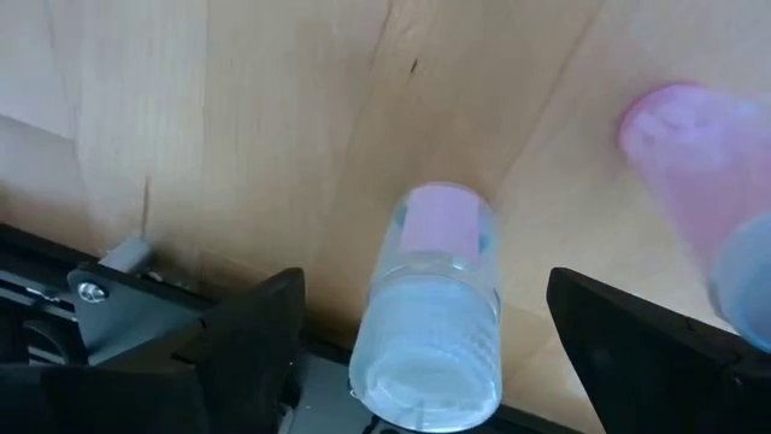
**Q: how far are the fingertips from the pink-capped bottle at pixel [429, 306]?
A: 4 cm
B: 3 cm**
B: 3 cm

